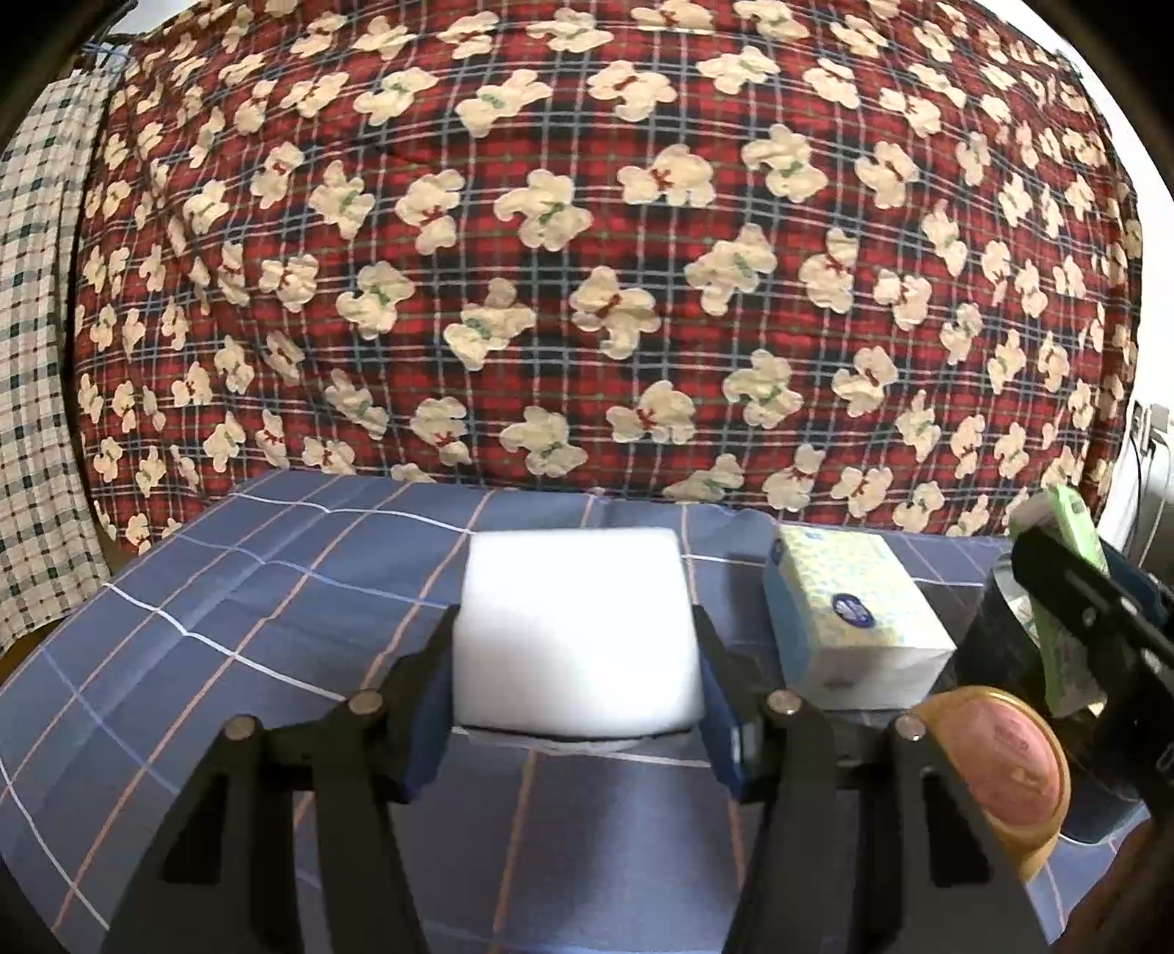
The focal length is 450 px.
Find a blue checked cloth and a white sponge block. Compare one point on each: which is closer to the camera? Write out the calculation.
Blue checked cloth: pixel (283, 601), depth ≈ 24.7 cm
White sponge block: pixel (572, 634), depth ≈ 10.0 cm
Depths: 10.0 < 24.7
Answer: white sponge block
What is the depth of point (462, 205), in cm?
30.1
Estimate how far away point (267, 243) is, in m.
0.311
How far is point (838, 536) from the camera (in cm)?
27.1
